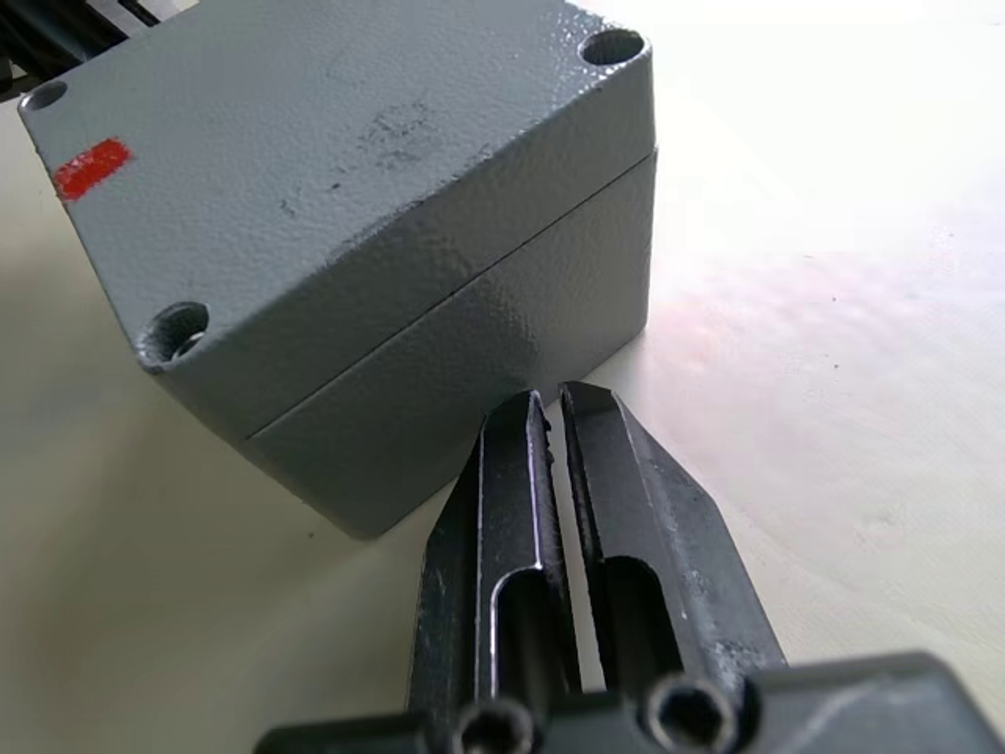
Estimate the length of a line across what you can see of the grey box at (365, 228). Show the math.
Real size ≈ 6.6 cm
Edge pixels: (135, 348), (651, 81)
Size in pixels = √((651 - 135)² + (348 - 81)²) = 581 px
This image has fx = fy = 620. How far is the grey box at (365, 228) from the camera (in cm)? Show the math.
Depth = focal length × real size / size in pixels = 620 × 6.6 / 581 = 7.0 cm
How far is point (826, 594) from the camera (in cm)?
9.6
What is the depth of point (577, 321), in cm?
9.9
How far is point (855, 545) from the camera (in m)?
0.099
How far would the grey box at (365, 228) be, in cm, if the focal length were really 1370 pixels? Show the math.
Depth = focal length × real size / size in pixels = 1370 × 6.6 / 581 = 15.6 cm
